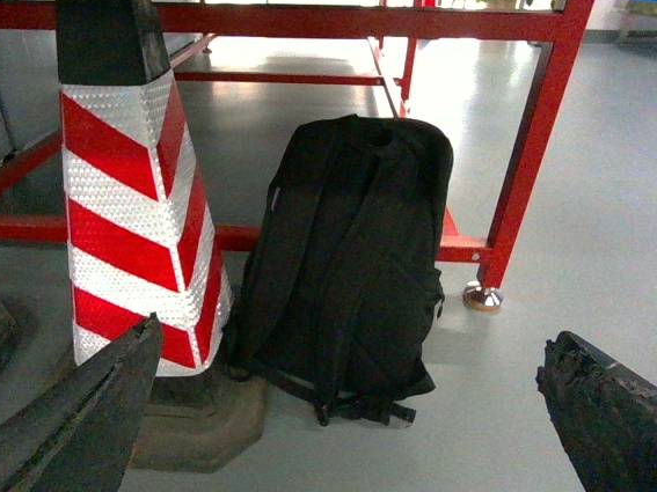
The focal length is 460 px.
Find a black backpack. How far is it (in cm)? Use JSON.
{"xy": [349, 272], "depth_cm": 67.0}
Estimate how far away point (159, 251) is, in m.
0.59
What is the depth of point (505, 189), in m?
0.85
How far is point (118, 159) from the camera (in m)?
0.55
